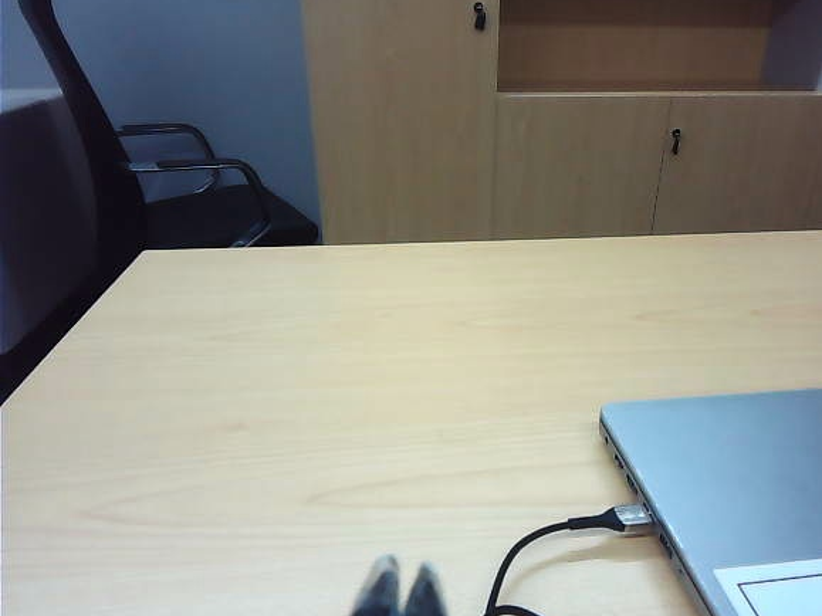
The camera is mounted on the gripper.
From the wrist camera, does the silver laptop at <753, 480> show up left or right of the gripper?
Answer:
right
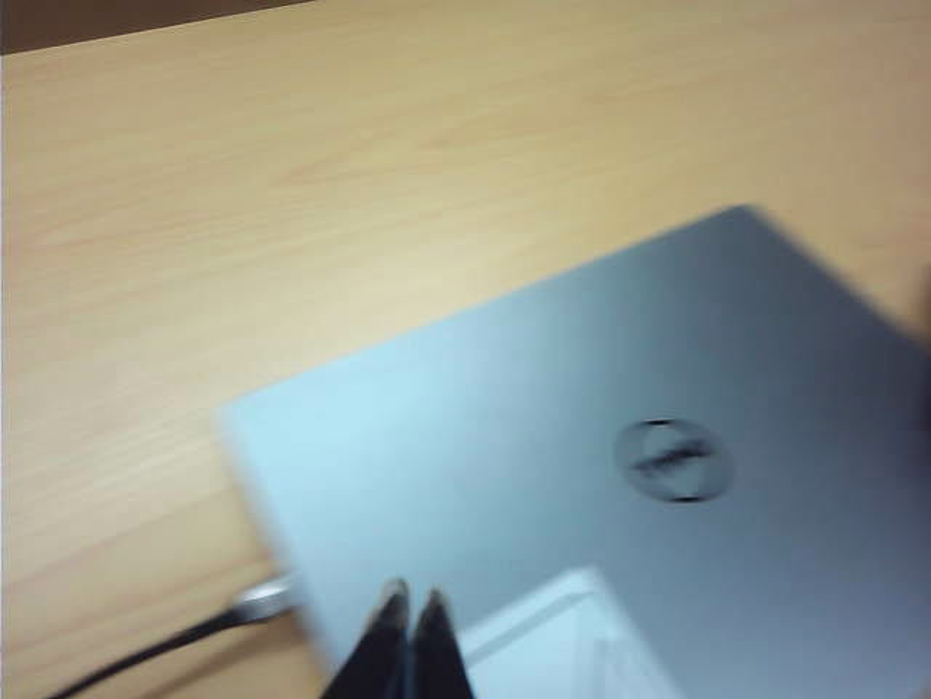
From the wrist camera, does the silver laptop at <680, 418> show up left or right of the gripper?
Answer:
right
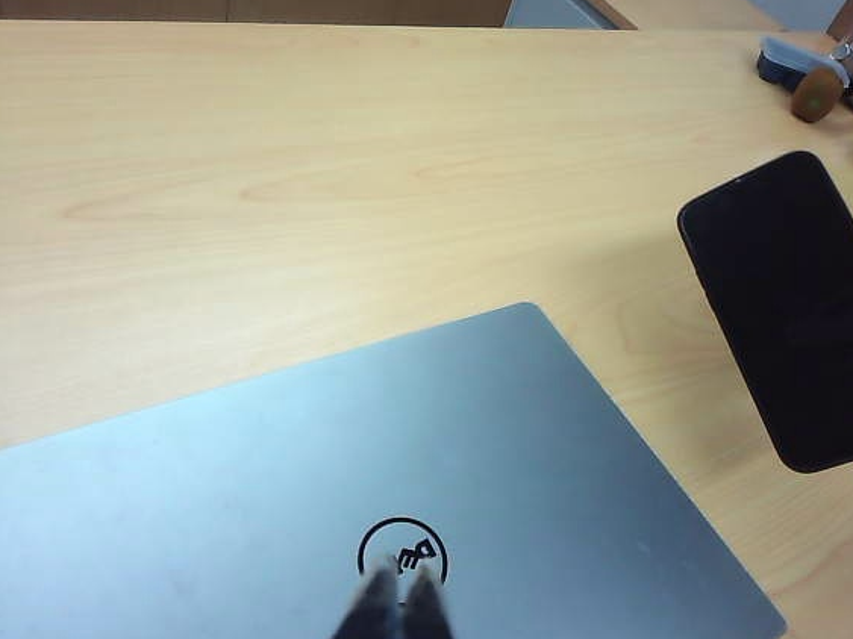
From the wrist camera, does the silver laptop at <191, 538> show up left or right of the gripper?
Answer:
left
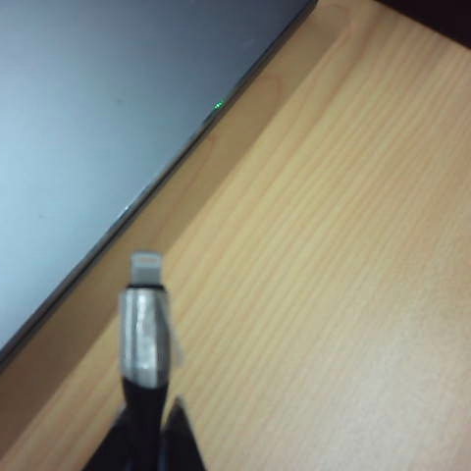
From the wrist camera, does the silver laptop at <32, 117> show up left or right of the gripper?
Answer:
left
